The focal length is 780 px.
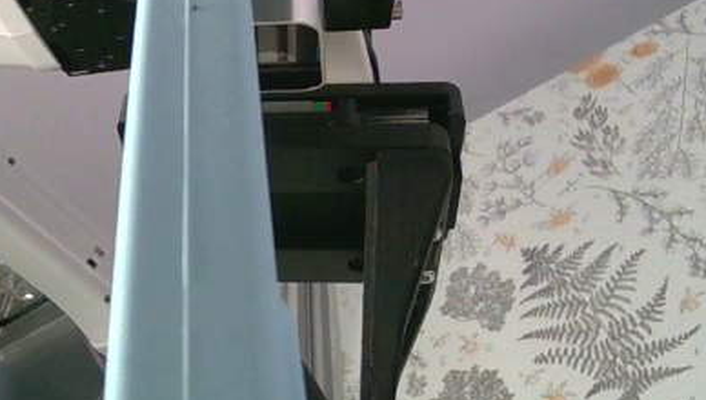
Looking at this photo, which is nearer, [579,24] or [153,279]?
[153,279]

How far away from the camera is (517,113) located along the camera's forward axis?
0.749 metres

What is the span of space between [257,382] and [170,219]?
1.9 cm

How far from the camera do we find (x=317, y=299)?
0.725 metres

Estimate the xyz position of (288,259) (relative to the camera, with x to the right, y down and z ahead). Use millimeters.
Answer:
(-22, 19, 257)

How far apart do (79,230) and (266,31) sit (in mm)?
375

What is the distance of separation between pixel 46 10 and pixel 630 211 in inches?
17.58

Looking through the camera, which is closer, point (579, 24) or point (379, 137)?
point (379, 137)

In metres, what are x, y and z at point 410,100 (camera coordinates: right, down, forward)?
(0.016, -0.029, 0.232)

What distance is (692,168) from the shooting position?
59.9cm

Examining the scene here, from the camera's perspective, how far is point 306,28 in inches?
6.81

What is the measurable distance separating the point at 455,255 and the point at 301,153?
1.512 ft

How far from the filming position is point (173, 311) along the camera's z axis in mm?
71

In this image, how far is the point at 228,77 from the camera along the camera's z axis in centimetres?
9.1

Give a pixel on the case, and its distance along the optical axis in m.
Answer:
[202, 320], 0.071 m

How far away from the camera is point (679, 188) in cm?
59.3

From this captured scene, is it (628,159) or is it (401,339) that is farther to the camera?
(628,159)

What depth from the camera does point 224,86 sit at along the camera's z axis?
3.54 inches
